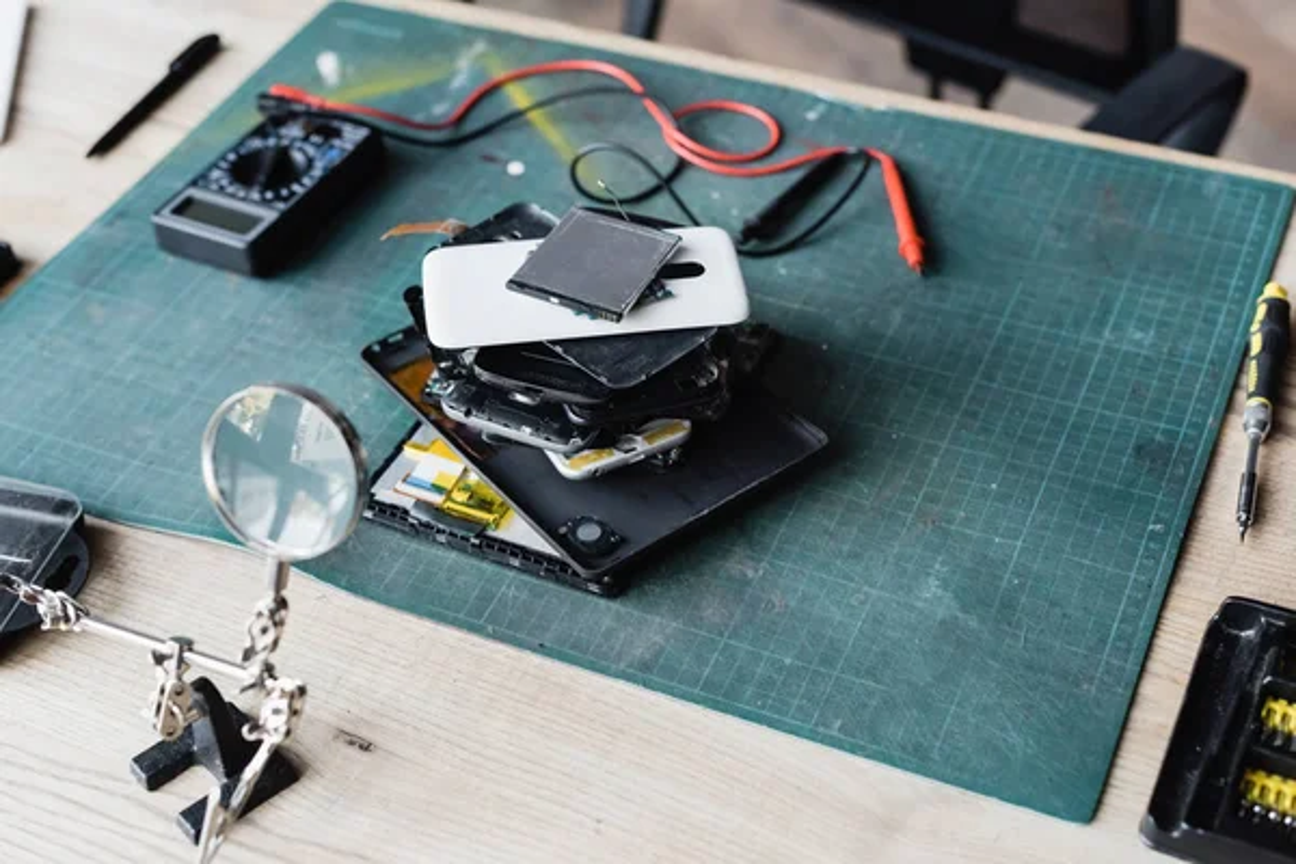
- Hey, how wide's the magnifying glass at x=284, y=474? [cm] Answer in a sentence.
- The span of the magnifying glass at x=284, y=474 from edge to edge is 6.6 cm.
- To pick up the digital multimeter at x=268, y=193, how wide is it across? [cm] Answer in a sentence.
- Measured across, the digital multimeter at x=268, y=193 comes to 5.9 cm.
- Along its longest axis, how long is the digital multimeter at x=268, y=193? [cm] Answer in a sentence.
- The longest measurement of the digital multimeter at x=268, y=193 is around 11.8 cm.
